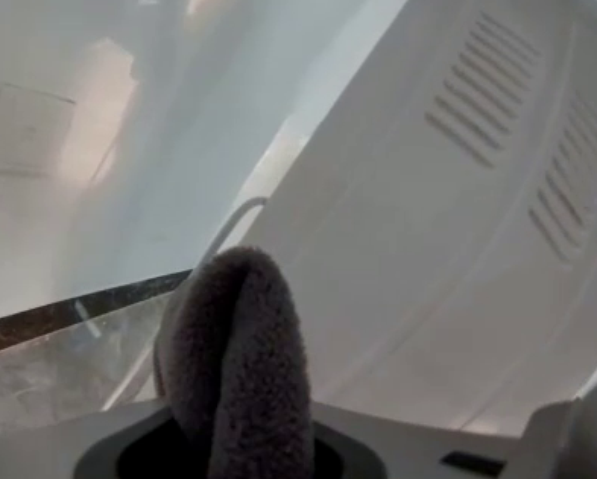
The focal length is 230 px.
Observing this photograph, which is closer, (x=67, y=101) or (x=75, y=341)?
(x=67, y=101)

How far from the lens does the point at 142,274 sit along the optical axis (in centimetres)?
46.1

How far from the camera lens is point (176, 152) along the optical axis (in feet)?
1.175

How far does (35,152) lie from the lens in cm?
14.0

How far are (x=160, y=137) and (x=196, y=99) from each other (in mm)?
87

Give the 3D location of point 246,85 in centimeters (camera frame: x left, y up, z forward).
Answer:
(8.2, 30.0, 40.9)

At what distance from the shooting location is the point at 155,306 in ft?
1.782

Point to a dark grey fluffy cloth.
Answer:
[237, 362]

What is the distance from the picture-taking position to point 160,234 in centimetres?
44.9

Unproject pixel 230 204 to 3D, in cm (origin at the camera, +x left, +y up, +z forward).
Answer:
(20.0, 11.0, 67.2)

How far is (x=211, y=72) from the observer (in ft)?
1.037

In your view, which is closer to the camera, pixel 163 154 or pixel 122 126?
pixel 122 126

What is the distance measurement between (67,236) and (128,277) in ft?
0.709

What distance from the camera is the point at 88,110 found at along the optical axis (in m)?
0.179

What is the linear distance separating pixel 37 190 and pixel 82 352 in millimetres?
352

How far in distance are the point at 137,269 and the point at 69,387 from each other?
0.977 feet

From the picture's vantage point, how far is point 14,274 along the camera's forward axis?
0.154m

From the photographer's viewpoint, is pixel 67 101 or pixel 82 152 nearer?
pixel 67 101
